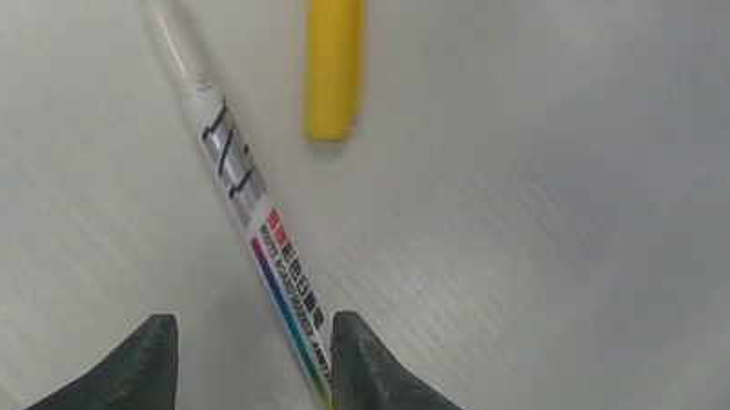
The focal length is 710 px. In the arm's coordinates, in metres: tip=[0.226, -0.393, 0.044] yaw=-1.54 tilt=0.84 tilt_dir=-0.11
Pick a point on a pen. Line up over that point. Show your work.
Pen: pixel (217, 133)
Going straight down, the gripper lands at: (242, 310)
Error right in the image ≈ -0.007 m
Error up in the image ≈ 0.042 m
Image right, in the arm's axes = (cos(yaw), sin(yaw)) = (cos(-1.54), sin(-1.54)) = (0.031, -1.000)
Image up, in the arm's axes = (-sin(yaw), cos(yaw)) = (1.000, 0.031)
Move = error right · image right + error up · image up = -0.007 · (0.031, -1.000) + 0.042 · (1.000, 0.031) = (0.042, 0.008) m
Goal = tip + move = (0.226, -0.393) + (0.042, 0.008) = (0.268, -0.385) m
Distance to move = √(0.042² + 0.008²) = 0.043 m
Lined up already (within 0.02 m)? 0.043 ≥ 0.02, so no
